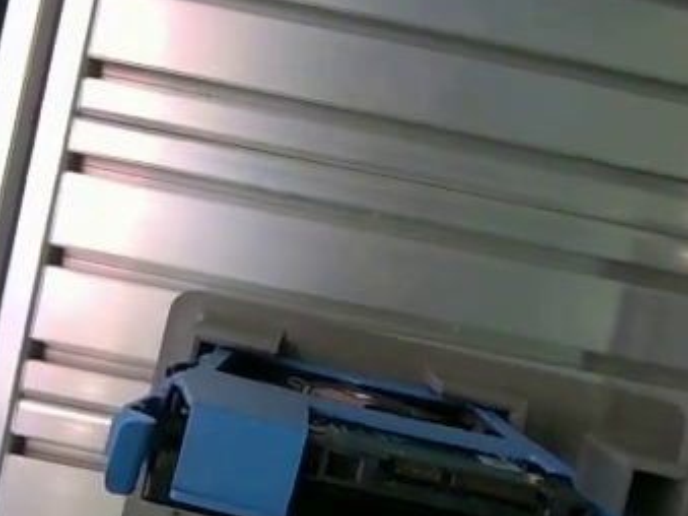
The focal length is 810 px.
* **camera-to-disk at x=354, y=472 distance (inches):** 7.1
* **the grey holder at x=496, y=364 → the spot at x=53, y=275 length (inches):** 7.4
* **camera depth of the spot at x=429, y=37 (inches):** 13.3
